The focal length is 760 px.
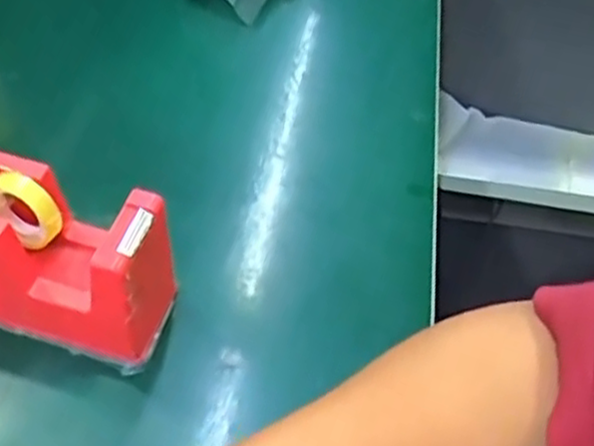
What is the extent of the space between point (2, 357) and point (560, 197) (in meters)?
0.417

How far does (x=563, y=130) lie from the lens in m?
0.984

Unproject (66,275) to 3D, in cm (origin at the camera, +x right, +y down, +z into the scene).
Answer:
(-11.4, 2.6, 37.2)

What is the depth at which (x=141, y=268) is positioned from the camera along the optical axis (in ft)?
1.115

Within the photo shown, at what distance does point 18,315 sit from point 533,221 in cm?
40.6

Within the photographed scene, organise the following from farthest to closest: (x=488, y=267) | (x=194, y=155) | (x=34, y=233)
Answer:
1. (x=194, y=155)
2. (x=488, y=267)
3. (x=34, y=233)

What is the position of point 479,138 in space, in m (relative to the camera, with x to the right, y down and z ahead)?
(0.246, -0.114, 1.028)

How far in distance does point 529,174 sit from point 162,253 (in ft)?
2.587

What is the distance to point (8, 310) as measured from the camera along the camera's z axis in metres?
0.372

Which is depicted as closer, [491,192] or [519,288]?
[491,192]

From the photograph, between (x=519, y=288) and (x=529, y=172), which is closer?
(x=519, y=288)

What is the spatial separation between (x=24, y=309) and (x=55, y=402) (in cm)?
5.2

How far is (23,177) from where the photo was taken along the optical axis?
0.350 metres

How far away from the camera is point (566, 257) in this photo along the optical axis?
2.109ft

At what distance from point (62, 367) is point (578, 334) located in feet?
0.801

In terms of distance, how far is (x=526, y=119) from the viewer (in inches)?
38.68

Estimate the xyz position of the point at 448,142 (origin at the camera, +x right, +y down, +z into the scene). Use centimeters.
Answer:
(20.7, -11.0, 104.1)

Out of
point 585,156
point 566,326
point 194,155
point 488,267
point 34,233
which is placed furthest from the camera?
point 585,156

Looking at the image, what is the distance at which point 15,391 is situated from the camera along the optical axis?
388 mm

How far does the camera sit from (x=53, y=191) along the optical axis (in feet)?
1.182

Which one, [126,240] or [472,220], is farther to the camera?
[472,220]

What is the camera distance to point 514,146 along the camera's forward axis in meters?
1.025
